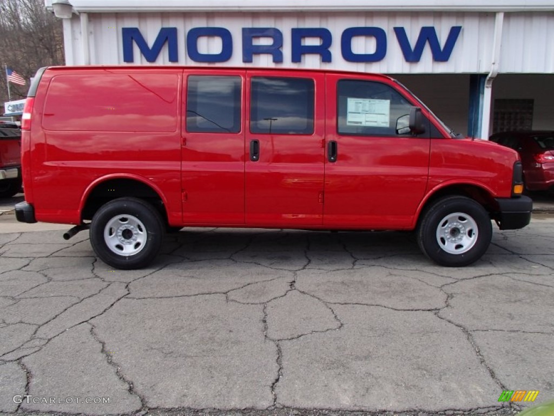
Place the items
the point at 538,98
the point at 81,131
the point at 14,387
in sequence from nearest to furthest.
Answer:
the point at 14,387 → the point at 81,131 → the point at 538,98

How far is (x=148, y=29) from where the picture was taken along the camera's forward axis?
8625mm

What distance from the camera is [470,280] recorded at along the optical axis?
4484 mm

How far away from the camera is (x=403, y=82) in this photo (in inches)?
504

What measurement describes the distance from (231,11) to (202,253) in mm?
5455

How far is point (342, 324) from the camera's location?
11.4 feet

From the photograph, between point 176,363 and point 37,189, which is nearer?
point 176,363

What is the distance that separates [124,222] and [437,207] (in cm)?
354

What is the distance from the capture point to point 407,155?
182 inches

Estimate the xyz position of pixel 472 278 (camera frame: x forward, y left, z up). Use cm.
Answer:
(454, -211, -76)

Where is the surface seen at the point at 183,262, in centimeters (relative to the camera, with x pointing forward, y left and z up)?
(514, 115, -66)

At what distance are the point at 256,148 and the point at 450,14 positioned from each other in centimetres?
640

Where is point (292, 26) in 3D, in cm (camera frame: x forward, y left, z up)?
(862, -32, 372)

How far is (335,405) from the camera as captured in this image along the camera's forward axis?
2.48 meters

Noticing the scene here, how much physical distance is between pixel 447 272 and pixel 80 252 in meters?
4.60

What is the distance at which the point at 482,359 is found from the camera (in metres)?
2.93

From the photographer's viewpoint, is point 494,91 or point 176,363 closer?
point 176,363

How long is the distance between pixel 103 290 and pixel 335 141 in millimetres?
2879

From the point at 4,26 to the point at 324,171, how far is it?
3619cm

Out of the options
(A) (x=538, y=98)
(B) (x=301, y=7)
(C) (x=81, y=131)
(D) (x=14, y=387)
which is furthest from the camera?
(A) (x=538, y=98)

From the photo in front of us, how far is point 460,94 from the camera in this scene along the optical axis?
521 inches

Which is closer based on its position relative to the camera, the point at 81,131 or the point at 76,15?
the point at 81,131

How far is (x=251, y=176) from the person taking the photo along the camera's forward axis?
4.62m
